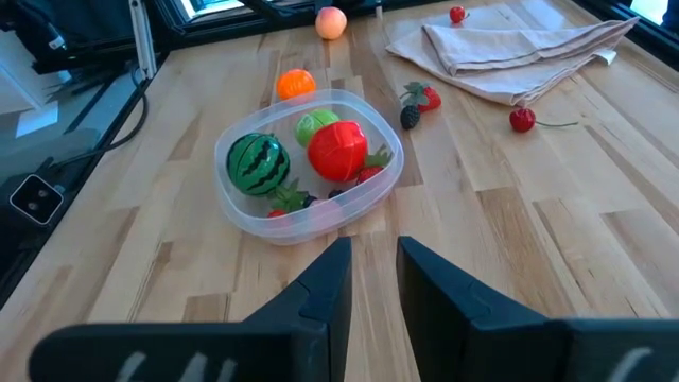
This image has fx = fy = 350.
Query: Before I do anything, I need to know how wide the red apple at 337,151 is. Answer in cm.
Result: around 5.6 cm
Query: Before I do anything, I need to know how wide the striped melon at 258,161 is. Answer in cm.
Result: around 5.5 cm
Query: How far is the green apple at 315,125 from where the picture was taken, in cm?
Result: around 34.9 cm
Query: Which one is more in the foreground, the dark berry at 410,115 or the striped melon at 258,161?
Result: the striped melon
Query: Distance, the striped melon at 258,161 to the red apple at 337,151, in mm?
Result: around 71 mm
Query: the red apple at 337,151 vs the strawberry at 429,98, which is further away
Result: the strawberry
